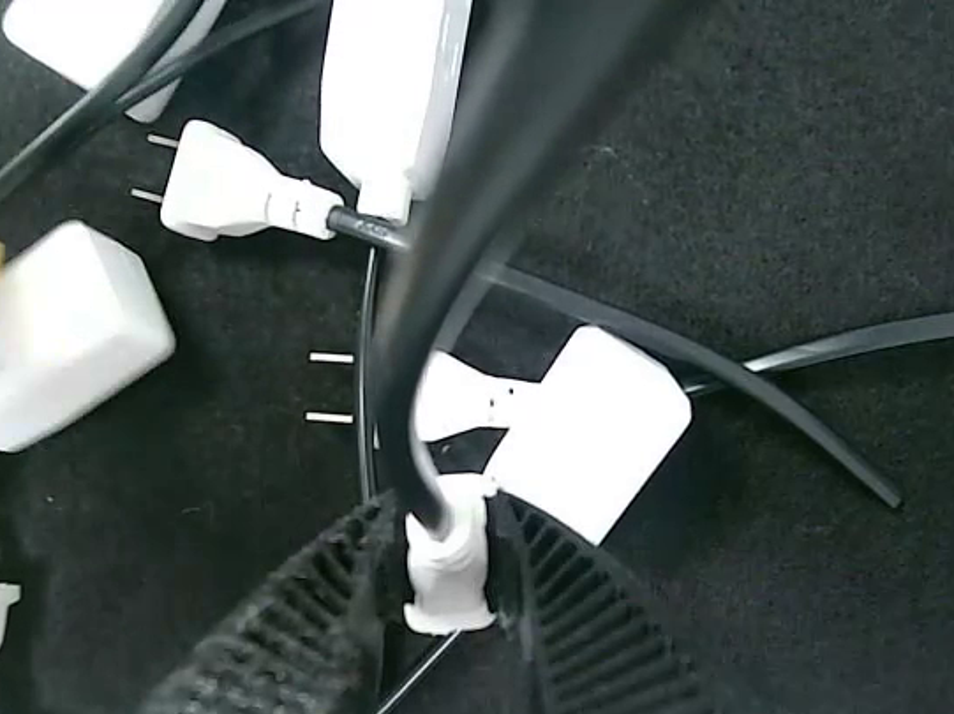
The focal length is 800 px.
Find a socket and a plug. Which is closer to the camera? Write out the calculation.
Socket: at (381, 90), depth ≈ 15.1 cm
Plug: at (447, 584), depth ≈ 12.3 cm
Comparison: 12.3 < 15.1
Closer: plug
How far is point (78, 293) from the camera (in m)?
0.164
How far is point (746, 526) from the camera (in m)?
0.161
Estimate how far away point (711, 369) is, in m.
0.157
